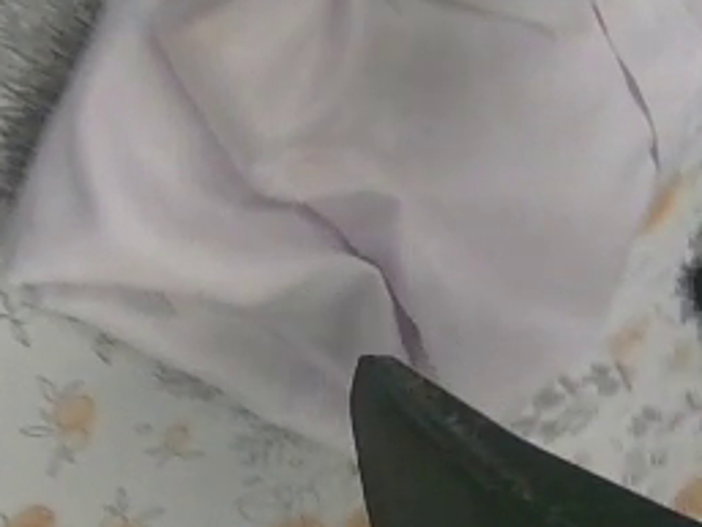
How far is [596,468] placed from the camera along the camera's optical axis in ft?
1.72

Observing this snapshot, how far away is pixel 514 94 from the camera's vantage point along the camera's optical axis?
1.065 feet

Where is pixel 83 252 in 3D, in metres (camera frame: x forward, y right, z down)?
(0.263, -0.067, -0.003)

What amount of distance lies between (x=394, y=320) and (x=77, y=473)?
11.3 centimetres

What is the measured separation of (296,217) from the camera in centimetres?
29.3

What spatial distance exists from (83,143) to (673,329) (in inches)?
13.12

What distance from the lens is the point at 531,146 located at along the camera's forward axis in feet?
1.10

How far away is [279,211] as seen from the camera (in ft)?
0.95

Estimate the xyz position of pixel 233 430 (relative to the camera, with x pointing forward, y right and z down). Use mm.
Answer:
(373, -41, 58)

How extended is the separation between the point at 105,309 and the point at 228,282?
0.04 meters

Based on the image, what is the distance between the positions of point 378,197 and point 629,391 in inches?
9.72

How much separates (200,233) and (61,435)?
9.5 centimetres

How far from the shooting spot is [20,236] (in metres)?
0.27

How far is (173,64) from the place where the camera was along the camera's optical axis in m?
0.26

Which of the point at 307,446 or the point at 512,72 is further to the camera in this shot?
the point at 307,446

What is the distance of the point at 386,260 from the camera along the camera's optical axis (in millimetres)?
314

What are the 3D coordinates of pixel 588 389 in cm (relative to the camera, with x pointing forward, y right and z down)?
(49.2, 9.9, 5.4)

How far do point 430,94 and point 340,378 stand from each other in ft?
0.32

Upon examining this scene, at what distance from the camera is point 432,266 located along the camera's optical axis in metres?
0.32
